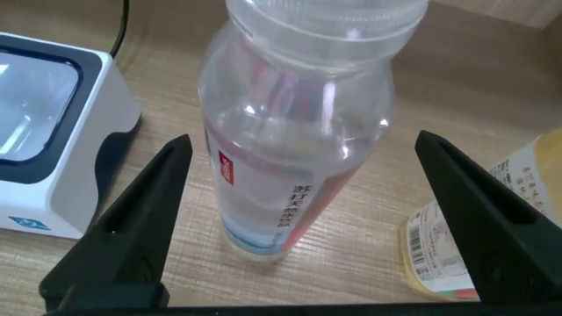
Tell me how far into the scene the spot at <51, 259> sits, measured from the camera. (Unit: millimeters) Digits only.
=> 173
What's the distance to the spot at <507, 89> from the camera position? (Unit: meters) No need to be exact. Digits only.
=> 0.31
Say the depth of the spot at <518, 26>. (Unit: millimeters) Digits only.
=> 380
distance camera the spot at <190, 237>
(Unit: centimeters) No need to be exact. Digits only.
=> 19
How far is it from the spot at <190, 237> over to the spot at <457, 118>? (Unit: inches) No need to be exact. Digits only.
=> 11
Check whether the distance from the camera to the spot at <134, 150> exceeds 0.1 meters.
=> Yes.
